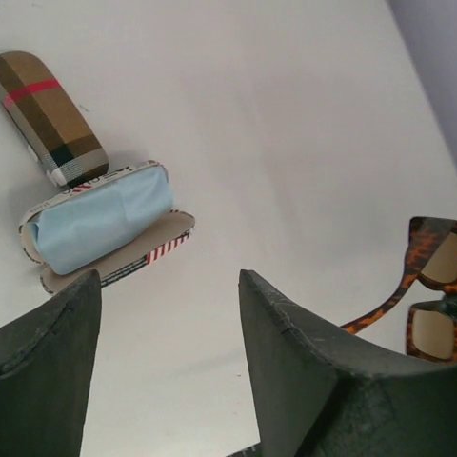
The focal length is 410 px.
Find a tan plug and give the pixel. not found
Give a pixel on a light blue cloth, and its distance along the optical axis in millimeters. (97, 224), 399 mm
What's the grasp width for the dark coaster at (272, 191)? not in frame
